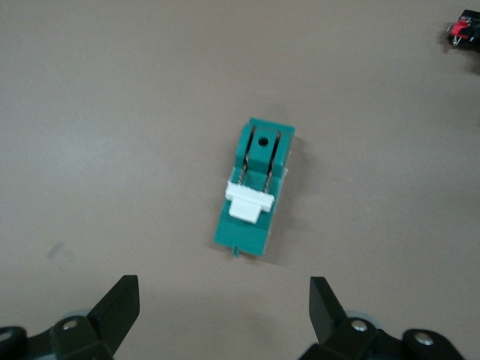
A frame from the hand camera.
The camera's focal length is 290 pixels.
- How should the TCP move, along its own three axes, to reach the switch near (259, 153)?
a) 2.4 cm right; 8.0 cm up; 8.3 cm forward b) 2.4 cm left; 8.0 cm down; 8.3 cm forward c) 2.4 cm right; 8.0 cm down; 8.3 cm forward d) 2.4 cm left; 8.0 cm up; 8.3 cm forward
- a
